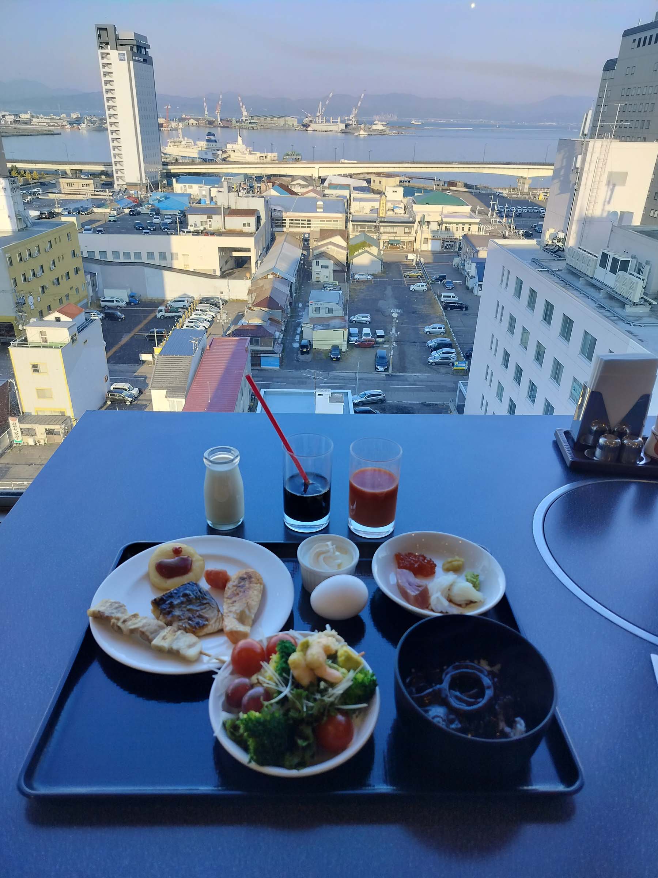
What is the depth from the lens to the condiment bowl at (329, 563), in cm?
64.2
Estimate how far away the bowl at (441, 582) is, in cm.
63.0
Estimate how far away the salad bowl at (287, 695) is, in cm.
48.3
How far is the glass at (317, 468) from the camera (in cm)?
75.0
